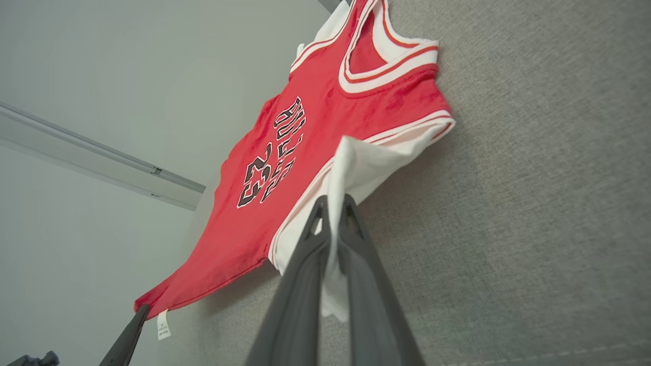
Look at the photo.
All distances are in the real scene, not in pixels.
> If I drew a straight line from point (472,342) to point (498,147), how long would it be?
About 9.7 centimetres, straight-line.
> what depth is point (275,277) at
Around 24.3 centimetres.
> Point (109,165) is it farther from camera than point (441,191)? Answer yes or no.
yes
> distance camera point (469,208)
Estimated at 12.8 centimetres.
